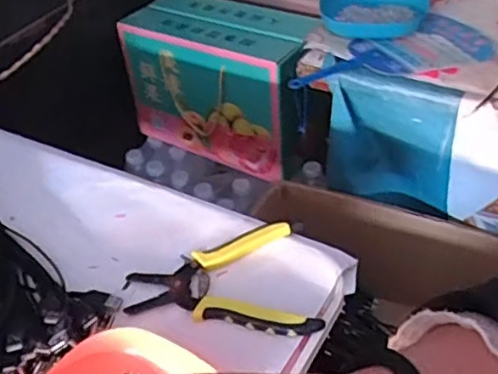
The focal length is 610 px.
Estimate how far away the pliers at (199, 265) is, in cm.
52.9
